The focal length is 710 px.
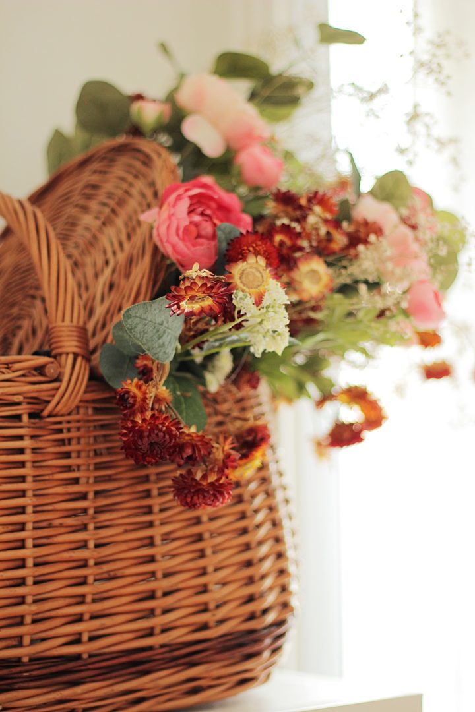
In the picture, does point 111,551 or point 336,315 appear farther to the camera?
point 336,315

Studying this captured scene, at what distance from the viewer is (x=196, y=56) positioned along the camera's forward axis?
1.31 meters

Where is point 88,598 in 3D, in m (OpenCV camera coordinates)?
(-0.12, 0.19, 0.55)

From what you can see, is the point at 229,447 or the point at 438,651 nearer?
the point at 229,447

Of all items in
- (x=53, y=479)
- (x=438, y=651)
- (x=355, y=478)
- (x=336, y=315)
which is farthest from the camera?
(x=355, y=478)

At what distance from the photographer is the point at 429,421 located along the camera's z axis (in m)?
0.90

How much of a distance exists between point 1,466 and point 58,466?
0.04 metres

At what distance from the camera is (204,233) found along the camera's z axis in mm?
578

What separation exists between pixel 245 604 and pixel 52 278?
13.0 inches

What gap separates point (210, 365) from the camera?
2.13 feet

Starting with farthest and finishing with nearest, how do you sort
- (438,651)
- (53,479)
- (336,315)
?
(438,651) → (336,315) → (53,479)

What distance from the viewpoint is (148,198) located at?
698 mm

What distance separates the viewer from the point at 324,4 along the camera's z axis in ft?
3.65

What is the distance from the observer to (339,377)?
109 cm

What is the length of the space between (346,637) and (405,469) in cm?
30

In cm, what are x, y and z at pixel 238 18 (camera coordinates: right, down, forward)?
(0, -63, 131)

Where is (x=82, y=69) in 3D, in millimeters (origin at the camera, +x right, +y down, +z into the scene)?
(-259, -480, 1181)

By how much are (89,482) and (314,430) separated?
0.65 metres

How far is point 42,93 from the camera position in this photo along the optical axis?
1.14m

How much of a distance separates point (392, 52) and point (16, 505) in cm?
74

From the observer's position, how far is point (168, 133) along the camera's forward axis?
868 millimetres

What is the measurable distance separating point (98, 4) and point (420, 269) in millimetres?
833
